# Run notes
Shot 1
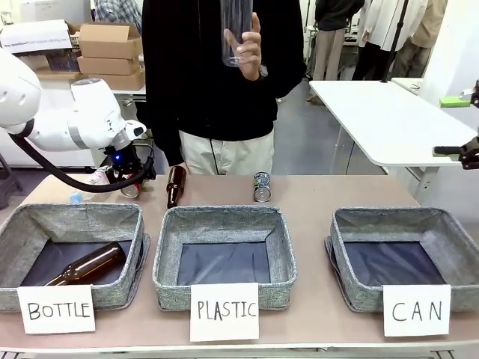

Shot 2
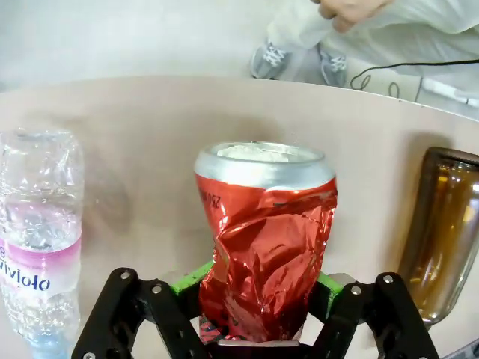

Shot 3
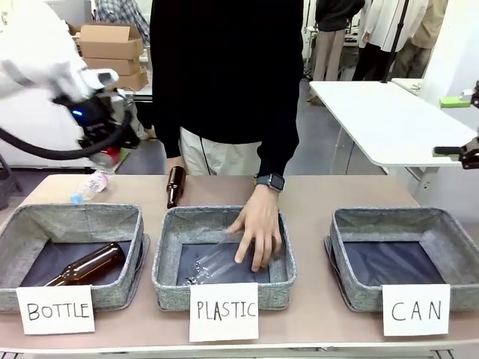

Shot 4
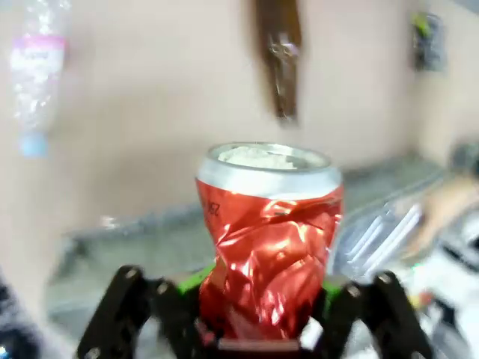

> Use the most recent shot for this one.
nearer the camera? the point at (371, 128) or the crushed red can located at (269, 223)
The crushed red can located at (269, 223)
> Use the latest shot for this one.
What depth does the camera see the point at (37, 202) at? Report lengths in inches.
10.8 inches
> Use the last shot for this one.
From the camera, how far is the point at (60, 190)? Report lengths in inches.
11.0 inches
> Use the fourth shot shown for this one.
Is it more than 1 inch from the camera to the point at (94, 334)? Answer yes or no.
Yes
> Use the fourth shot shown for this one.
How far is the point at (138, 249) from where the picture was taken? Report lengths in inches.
11.2 inches
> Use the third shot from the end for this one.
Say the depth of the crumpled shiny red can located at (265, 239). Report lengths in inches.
3.4 inches
